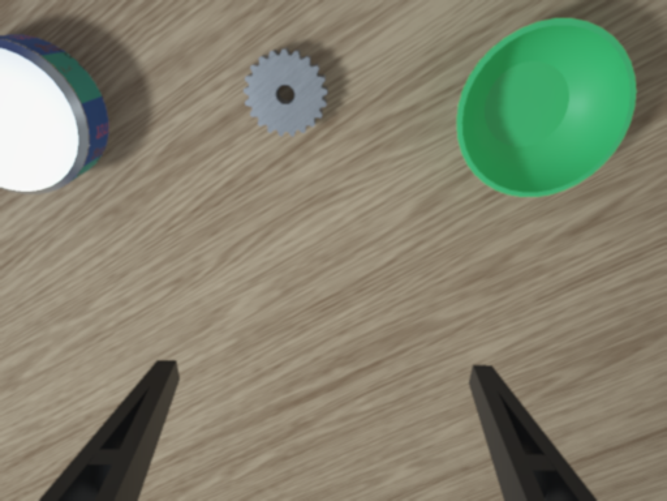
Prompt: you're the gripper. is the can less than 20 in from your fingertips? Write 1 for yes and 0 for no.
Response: 1

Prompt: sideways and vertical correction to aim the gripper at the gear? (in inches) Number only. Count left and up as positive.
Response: +1.3, +0.7

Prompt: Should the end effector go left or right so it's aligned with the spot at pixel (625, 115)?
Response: right

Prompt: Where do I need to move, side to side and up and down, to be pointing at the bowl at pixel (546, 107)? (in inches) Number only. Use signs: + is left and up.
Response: -5.0, +0.5

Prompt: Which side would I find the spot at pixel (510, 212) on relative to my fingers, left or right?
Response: right

